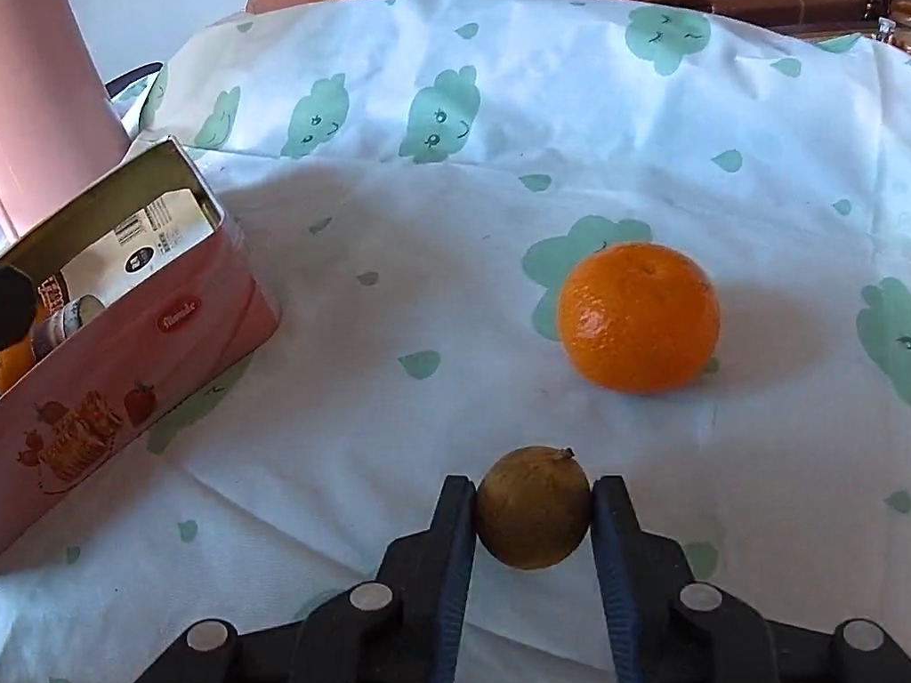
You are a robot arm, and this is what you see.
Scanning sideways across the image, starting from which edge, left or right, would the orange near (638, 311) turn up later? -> Left
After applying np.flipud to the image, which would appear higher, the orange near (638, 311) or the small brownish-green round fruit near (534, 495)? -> The small brownish-green round fruit
